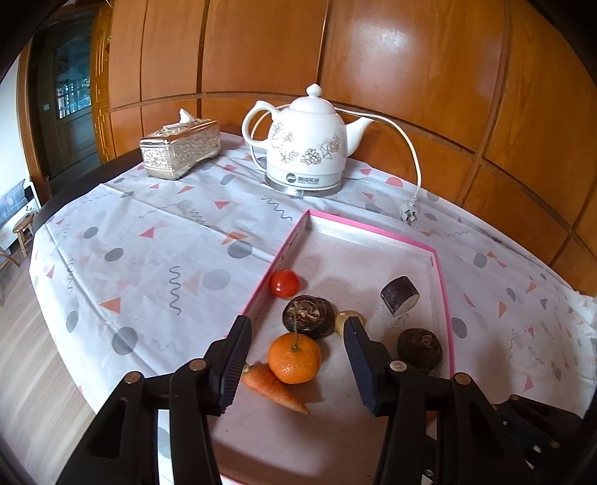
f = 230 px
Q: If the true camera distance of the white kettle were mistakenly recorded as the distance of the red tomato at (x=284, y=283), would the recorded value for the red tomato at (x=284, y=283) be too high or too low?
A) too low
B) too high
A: B
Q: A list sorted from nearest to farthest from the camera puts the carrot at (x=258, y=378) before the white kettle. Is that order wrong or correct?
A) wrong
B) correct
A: B
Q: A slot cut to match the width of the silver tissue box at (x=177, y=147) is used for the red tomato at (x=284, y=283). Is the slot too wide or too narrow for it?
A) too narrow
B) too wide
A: B
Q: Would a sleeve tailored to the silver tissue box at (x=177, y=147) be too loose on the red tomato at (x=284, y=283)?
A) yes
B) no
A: A
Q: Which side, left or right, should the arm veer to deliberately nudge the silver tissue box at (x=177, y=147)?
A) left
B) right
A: A
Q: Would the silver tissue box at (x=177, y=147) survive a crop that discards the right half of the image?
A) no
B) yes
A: B
